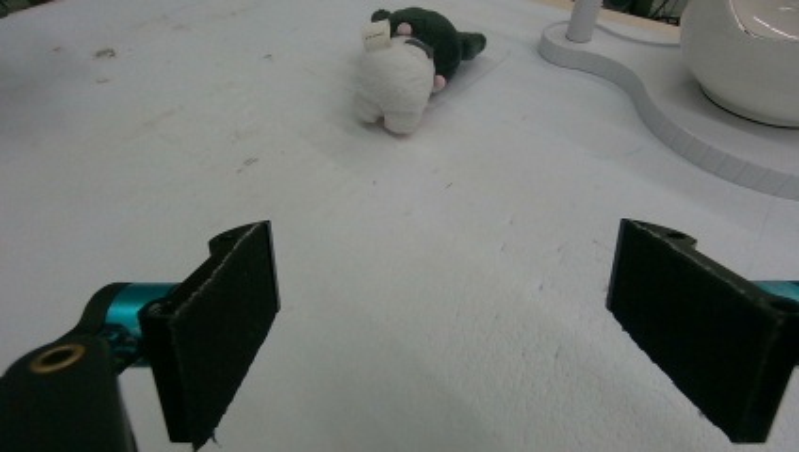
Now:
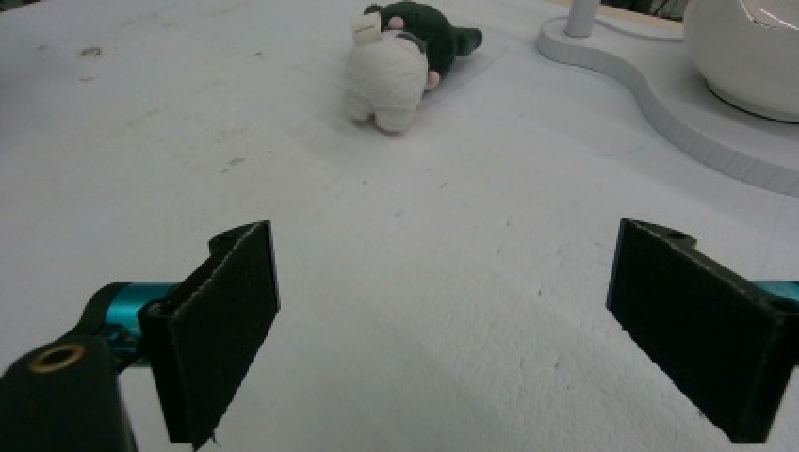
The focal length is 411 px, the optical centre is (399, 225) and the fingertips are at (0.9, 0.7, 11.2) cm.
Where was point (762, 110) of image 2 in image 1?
[753, 114]
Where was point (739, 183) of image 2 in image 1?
[731, 185]
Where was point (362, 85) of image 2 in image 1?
[372, 90]
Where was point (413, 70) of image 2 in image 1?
[421, 75]
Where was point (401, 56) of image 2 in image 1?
[409, 62]
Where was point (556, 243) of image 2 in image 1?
[557, 241]
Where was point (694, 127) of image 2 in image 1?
[689, 130]
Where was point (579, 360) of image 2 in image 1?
[577, 350]
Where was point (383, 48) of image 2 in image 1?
[392, 54]
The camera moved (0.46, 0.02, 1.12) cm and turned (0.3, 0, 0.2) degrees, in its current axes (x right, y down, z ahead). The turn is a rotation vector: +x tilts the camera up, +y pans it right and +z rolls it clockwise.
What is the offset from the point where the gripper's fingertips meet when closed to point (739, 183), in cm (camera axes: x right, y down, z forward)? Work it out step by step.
In image 1: (731, 185)
Lens distortion: small
Without the rotation = (731, 185) rotated by (-0.3, 0, -0.2) degrees = (731, 186)
Disparity in x = 731 - 739 = -8 px, too small to triangulate
Estimated depth: about 22.1 cm
Right of the camera: about 18.5 cm
Down from the camera: about -2.3 cm
From the fingertips = (right, down, depth) - fingertips = (18.5, -2.3, 22.1) - (0.9, 0.7, 11.2) = (17.6, -3.0, 10.9) cm
If I closed now, would that point be between the fingertips? no
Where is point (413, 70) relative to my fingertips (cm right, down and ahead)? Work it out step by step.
In image 1: (421, 75)
Lens distortion: small
Without the rotation = (421, 75) rotated by (-0.3, 0, -0.2) degrees = (420, 77)
Disparity in x = 420 - 413 = 7 px, too small to triangulate
Estimated depth: about 23.2 cm
Right of the camera = (x - centre x) * depth / focal length = (413 - 399) * 23.2 / 411 = 0.8 cm
Down from the camera = (y - centre y) * depth / focal length = (70 - 225) * 23.2 / 411 = -8.7 cm
From the fingertips = (right, down, depth) - fingertips = (0.8, -8.7, 23.2) - (0.9, 0.7, 11.2) = (-0.1, -9.4, 12.0) cm
If I closed now, would that point be between the fingertips? no
